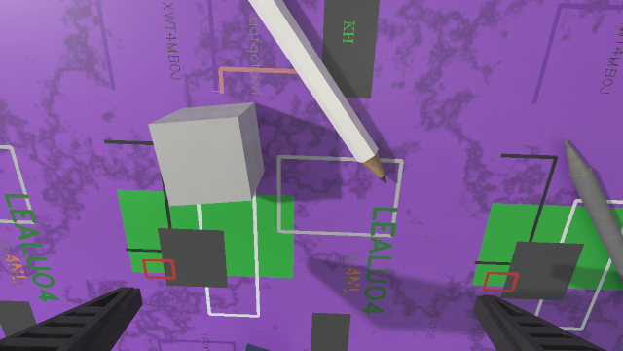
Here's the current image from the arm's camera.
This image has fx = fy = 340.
> how much distance between gripper fingers and the block @ (209,153)
In millimeters, please. Roughly is fine. Use a full sentence.
From the end effector fingertips to the block @ (209,153) it is 59 millimetres.
> What two moves in the plane perpendicular to the gripper's axis would put the TCP in line with the pencil @ (319,82), in millimeters? Roughly is fine. Use a full sentence.
In the plane perpendicular to the gripper's axis, the tool must move to align with the pencil @ (319,82) by 4 millimetres right and 66 millimetres up.
> Next target the pen @ (596,207): what gripper-frame move gets the fingertips there, in millimeters? Roughly is fine. Use a full sentence.
Seen from the gripper's frame, the fingertips reach the pen @ (596,207) by moving 122 millimetres right, 15 millimetres up and 41 millimetres forward.
> Is the surface at (611,259) at a distance of less than 70 millimetres from the tips of the gripper fingers? (Y/N)
N
> teleop check: sideways distance from claw to the surface at (619,115), in millimeters? Roughly is fine. Use a full sentence.
The lateral shift required before the jaws line up with the surface at (619,115) is 126 millimetres right.
> How much left-right adjustment before the fingers are lined up with the surface at (86,112), in millimeters? Roughly is fine. Use a full sentence.
Centering the tool tip on the surface at (86,112) calls for a sideways translation of 94 millimetres left.
> How far in front of the tool tip does the pencil @ (319,82) sit along the gripper's pointing direction, ignoring sideways offset, in millimeters? Roughly is fine. Use a full sentence.
Ignoring sideways offset, the pencil @ (319,82) is ahead of the fingertips along the gripper's axis by 39 millimetres.
